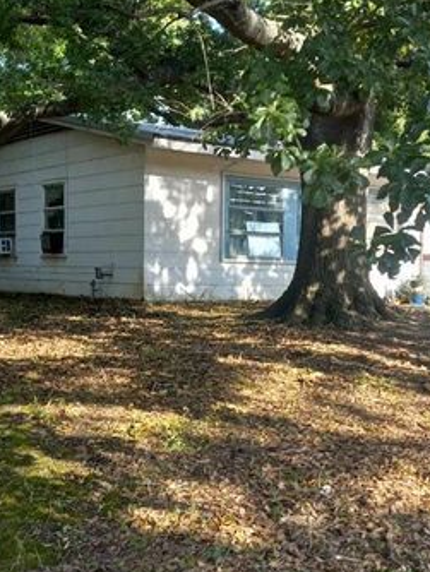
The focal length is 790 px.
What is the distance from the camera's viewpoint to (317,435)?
4.85 m

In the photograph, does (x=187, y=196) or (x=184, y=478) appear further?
(x=187, y=196)

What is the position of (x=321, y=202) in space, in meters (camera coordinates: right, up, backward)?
(0.36, 0.28, -2.66)

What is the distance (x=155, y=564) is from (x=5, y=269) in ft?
44.4

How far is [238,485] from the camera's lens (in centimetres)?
404

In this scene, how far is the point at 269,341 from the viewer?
785 cm

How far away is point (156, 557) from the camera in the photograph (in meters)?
3.33

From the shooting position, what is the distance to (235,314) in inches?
421

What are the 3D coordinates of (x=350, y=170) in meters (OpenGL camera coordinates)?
(0.47, 0.40, -2.71)

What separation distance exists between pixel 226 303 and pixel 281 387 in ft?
21.7

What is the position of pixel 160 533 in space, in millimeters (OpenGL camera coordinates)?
(-239, -1090, -3533)

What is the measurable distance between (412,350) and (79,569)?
16.5ft

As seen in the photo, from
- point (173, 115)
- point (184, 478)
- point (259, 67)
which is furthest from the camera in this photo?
point (173, 115)

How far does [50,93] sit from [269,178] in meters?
4.04

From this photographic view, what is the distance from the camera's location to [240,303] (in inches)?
495

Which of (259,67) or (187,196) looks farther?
(187,196)

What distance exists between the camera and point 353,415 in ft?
17.3

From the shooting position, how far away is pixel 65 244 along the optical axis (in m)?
14.2

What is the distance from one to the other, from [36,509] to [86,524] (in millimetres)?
309

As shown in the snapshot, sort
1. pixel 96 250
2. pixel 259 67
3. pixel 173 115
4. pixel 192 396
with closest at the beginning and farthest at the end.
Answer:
pixel 259 67, pixel 192 396, pixel 173 115, pixel 96 250

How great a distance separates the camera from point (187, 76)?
8.69m

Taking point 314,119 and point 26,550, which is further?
point 314,119

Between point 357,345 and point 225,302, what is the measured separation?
5.35 meters
